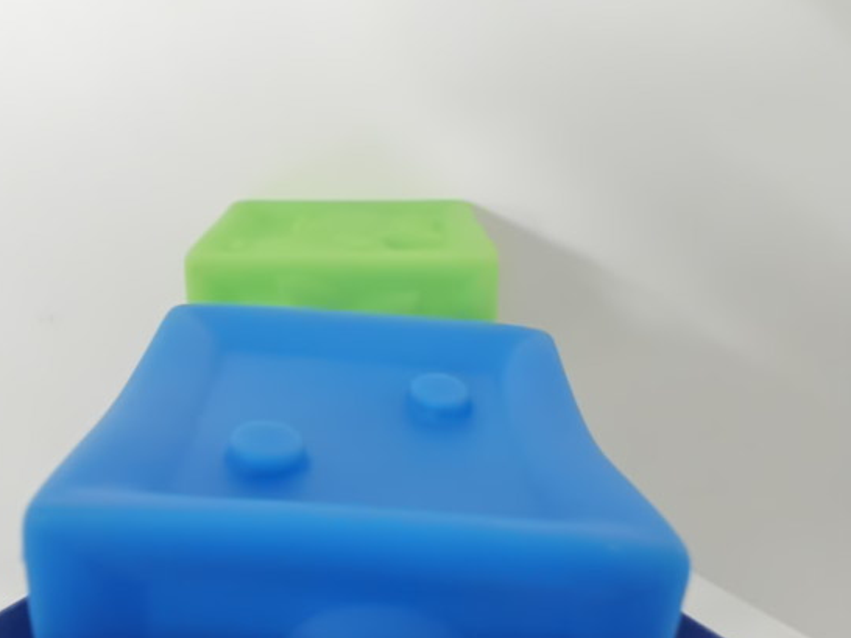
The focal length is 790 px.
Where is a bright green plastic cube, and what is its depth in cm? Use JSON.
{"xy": [388, 258], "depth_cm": 13.4}
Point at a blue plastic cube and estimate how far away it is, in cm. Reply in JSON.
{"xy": [363, 481], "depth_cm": 8.1}
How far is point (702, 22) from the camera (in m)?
0.167
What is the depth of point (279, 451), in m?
0.080
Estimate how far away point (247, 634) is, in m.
0.076
